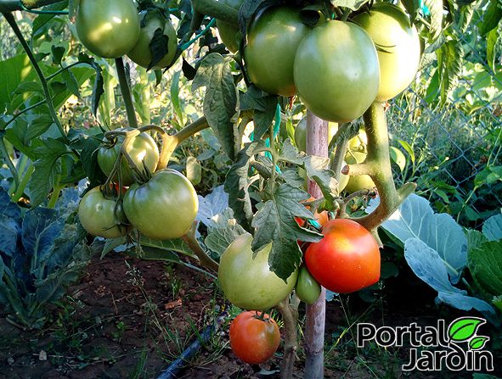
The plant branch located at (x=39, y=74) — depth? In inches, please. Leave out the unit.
34.5
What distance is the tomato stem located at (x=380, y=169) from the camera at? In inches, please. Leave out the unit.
25.9
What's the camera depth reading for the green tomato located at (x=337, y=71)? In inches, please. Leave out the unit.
21.9
